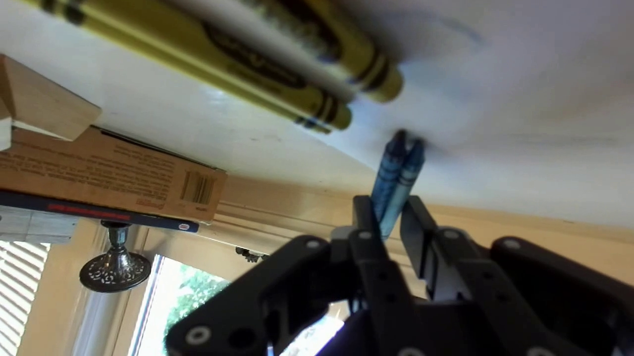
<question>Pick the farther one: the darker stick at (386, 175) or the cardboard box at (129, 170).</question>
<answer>the cardboard box</answer>
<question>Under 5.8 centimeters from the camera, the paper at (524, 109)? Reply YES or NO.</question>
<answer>NO</answer>
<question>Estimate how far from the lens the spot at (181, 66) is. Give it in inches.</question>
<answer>approximately 3.2 inches</answer>
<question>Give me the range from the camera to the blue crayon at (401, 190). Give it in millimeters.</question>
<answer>approximately 145 millimeters</answer>
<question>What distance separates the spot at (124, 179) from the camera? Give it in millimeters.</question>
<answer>approximately 273 millimeters</answer>
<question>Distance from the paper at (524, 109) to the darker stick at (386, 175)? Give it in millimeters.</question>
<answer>approximately 60 millimeters</answer>
